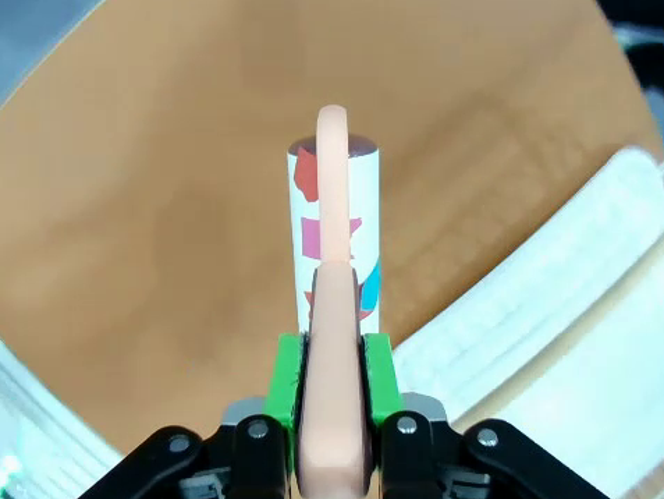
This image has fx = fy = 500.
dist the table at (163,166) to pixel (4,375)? 12.1 in
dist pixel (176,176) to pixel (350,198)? 8.8 in
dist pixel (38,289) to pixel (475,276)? 14.5 in
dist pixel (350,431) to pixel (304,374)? 1.0 in
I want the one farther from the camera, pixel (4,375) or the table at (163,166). pixel (4,375)
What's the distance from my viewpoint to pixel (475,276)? 16.7 in
